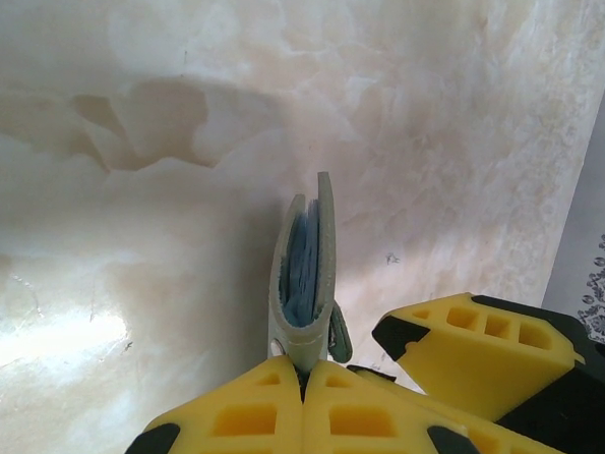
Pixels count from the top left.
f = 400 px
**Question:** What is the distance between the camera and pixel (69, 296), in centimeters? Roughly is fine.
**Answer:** 11 cm

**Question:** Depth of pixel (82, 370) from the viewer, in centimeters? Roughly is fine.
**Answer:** 12 cm

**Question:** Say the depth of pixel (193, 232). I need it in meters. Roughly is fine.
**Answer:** 0.14 m

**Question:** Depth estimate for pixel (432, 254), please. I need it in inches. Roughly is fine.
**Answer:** 11 in

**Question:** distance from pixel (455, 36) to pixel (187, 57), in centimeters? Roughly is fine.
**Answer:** 17 cm

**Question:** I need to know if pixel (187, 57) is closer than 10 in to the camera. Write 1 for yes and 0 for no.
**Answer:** 1

